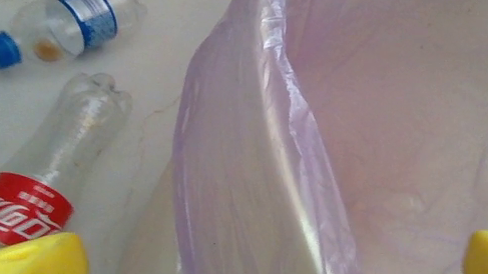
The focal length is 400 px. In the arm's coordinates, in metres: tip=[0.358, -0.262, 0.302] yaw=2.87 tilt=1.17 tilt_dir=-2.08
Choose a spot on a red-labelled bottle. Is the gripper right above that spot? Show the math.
Red-labelled bottle: at (23, 196)
Where the gripper would land: (274, 252)
Error right in the picture ≈ -0.078 m
Error up in the picture ≈ 0.088 m
Picture right, in the arm's axes = (cos(yaw), sin(yaw)) = (cos(2.87), sin(2.87)) = (-0.963, 0.268)
Picture up, in the arm's axes = (-sin(yaw), cos(yaw)) = (-0.268, -0.963)
Move = error right × picture right + error up × picture up = -0.078 × (-0.963, 0.268) + 0.088 × (-0.268, -0.963) = (0.052, -0.106) m
New position = tip + move = (0.358, -0.262) + (0.052, -0.106) = (0.410, -0.368) m
Distance to move = √(0.052² + (-0.106)²) = 0.118 m
Lined up (within 0.02 m)? 0.118 ≥ 0.02, so no
